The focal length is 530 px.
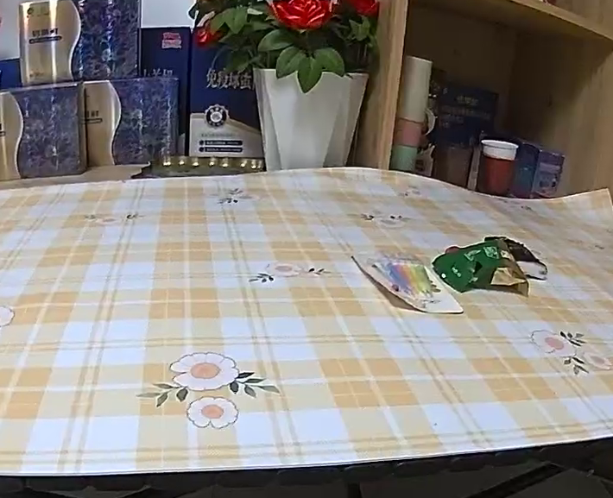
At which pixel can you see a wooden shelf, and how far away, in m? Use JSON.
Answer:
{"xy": [515, 12], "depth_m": 0.838}

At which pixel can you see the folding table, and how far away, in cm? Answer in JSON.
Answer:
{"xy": [101, 366], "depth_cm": 29.2}

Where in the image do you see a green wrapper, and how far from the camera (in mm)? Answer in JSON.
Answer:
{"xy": [472, 264], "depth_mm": 445}

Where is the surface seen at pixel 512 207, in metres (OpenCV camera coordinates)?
(0.334, -0.081, 0.828)

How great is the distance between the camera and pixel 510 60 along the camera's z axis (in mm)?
1125

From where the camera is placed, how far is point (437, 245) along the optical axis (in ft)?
1.859

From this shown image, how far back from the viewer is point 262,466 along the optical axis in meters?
0.229

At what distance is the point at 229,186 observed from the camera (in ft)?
2.292

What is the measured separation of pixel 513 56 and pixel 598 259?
2.214ft

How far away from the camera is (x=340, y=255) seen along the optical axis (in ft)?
1.630

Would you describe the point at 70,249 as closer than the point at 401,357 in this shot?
No

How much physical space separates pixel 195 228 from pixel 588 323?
1.276ft

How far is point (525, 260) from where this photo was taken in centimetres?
51.3

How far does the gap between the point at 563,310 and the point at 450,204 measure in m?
0.319

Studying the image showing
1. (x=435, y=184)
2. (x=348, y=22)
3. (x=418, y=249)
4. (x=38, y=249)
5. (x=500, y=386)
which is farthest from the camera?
(x=435, y=184)

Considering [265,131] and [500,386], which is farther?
[265,131]

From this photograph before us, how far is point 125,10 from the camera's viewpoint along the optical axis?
828mm

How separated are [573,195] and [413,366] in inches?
30.94

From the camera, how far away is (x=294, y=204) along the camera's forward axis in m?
0.644

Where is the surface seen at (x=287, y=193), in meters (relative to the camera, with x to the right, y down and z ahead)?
(-0.025, -0.073, 0.696)
